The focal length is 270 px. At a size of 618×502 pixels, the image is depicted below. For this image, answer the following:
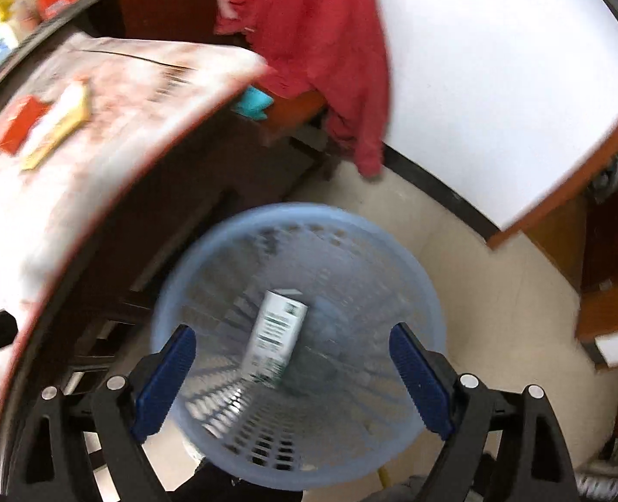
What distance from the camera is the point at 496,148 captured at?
66.1cm

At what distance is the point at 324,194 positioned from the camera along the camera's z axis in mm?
1039

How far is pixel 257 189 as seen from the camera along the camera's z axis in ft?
1.150

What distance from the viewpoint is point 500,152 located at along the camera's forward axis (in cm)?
66.0

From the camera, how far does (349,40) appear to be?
1.518ft

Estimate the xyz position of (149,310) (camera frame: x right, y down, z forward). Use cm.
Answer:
(-20.3, 7.6, 29.0)

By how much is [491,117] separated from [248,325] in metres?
0.854

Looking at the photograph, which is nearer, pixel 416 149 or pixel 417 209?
pixel 416 149

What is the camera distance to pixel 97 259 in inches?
6.48

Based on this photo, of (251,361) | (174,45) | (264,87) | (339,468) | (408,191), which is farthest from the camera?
(408,191)

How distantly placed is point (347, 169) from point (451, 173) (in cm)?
44.0

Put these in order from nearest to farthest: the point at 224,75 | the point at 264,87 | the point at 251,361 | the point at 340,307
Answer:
the point at 224,75 → the point at 251,361 → the point at 340,307 → the point at 264,87

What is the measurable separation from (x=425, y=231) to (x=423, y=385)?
1036mm

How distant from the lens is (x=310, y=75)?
21.51 inches

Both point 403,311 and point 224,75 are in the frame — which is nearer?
point 224,75

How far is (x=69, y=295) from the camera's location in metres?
0.150

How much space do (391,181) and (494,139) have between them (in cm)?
50.6

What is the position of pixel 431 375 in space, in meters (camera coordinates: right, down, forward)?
(0.040, 0.040, 0.073)

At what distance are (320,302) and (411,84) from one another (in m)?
0.747

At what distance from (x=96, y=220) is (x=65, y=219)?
0.032 metres

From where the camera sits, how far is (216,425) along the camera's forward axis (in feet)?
0.635

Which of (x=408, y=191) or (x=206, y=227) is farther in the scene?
(x=408, y=191)

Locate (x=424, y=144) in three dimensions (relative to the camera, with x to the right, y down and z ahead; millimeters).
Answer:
(429, -393, 863)
